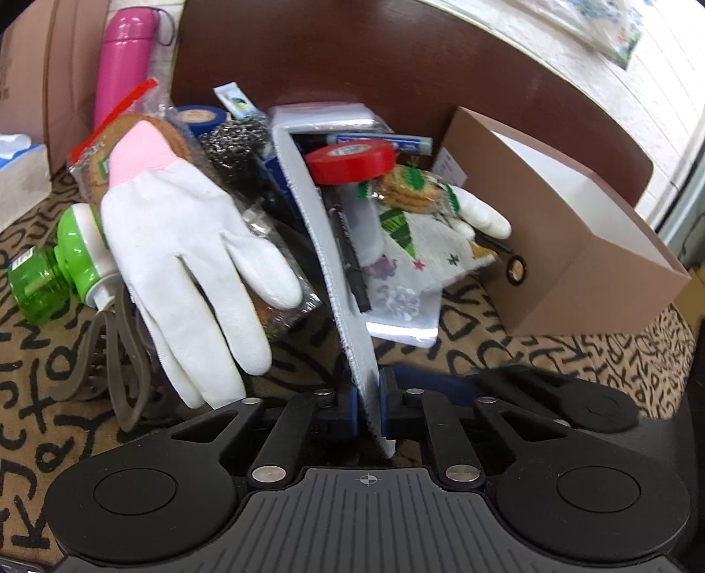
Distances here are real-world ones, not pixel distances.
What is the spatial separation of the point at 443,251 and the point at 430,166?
23.3 cm

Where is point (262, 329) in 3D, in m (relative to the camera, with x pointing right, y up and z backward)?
(-0.043, -0.012, -0.134)

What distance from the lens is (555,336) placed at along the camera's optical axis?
0.291m

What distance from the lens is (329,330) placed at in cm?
21.3

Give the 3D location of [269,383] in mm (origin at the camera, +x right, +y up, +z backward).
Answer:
(-53, -46, -172)

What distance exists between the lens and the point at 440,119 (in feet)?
1.243

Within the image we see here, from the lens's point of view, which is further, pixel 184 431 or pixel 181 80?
pixel 181 80

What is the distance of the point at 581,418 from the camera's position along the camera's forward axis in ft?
0.381

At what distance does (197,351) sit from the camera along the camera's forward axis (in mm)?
114

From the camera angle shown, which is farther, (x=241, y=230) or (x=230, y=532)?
(x=241, y=230)

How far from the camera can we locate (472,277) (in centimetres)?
31.3

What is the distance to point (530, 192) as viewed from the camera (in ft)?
0.811

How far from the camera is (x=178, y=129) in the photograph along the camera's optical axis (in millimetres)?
172

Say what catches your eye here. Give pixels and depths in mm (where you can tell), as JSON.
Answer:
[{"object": "grey felt insole", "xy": [321, 247]}, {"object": "letter-print tablecloth", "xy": [506, 352], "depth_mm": 240}]

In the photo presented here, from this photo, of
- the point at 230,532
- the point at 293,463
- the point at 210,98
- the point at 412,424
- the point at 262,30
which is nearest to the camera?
the point at 230,532

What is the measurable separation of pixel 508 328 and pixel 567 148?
14.79 inches

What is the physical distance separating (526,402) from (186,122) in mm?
301

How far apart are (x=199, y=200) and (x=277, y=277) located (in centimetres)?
5.2
